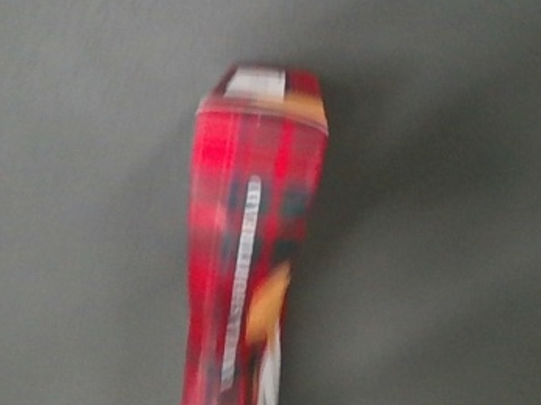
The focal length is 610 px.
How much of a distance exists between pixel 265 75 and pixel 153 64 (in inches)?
1.94

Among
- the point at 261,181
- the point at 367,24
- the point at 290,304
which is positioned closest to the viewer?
the point at 261,181

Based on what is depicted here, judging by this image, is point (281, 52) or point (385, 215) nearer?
point (281, 52)

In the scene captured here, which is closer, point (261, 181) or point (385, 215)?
point (261, 181)

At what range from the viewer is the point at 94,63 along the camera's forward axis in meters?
0.257

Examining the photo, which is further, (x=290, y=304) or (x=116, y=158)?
(x=290, y=304)

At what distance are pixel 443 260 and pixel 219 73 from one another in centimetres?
13.6

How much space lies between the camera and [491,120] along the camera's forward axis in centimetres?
26.5

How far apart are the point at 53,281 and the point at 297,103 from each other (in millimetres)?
162

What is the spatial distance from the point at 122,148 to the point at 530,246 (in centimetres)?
19.6

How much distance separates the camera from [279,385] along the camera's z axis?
12.10 inches

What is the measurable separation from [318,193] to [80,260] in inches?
4.56

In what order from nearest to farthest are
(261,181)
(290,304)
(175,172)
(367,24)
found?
(261,181) → (367,24) → (175,172) → (290,304)

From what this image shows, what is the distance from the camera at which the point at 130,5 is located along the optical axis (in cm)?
25.0

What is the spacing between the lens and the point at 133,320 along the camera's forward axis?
0.296 metres

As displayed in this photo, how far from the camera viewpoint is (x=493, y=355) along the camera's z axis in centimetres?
30.4

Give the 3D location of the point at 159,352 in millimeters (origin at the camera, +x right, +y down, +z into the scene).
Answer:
(-55, 75, 302)

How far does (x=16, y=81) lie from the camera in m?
0.259

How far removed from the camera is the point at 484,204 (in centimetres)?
27.8

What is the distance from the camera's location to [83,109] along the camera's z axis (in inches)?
10.36

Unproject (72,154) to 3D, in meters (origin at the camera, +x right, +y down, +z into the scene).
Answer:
(-0.087, -0.021, 0.269)

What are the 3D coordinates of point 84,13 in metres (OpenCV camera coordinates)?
(-0.075, -0.076, 0.251)

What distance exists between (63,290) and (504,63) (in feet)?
0.741
